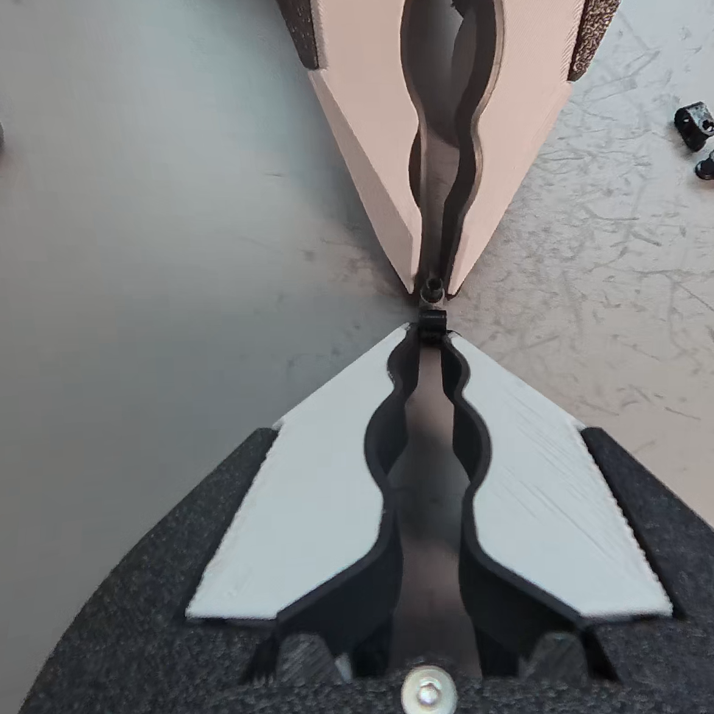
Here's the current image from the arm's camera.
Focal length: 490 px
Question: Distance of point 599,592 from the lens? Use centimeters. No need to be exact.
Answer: 6 cm

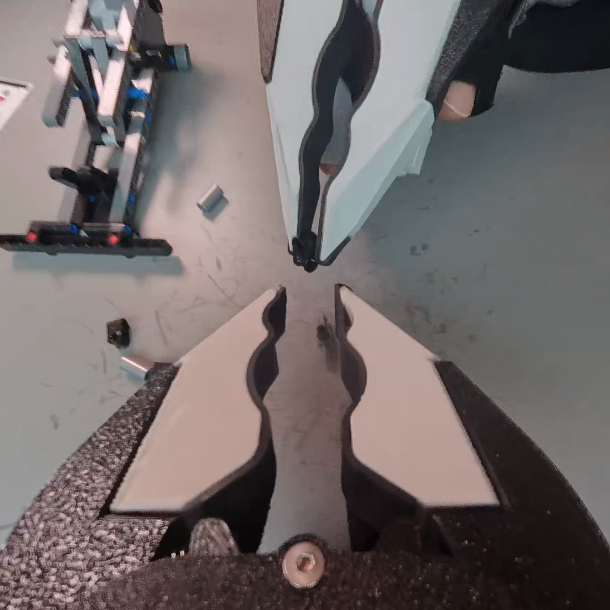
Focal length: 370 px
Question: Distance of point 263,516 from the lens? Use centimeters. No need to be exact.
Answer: 15 cm

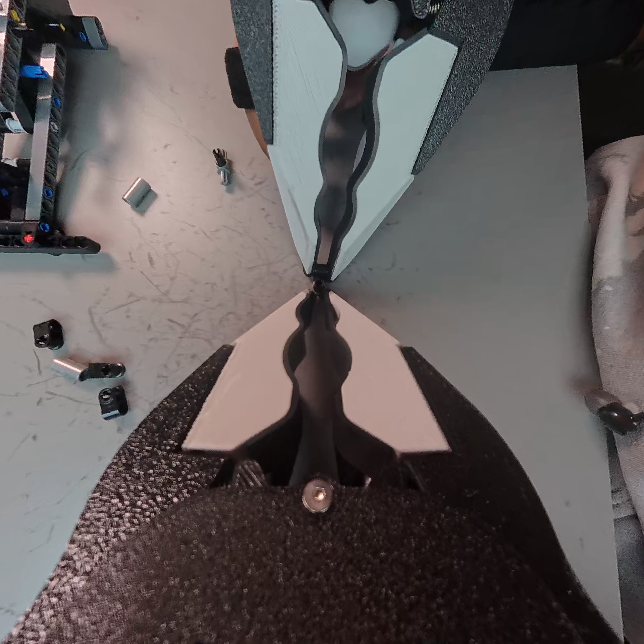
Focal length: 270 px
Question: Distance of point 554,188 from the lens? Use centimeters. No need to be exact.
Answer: 17 cm

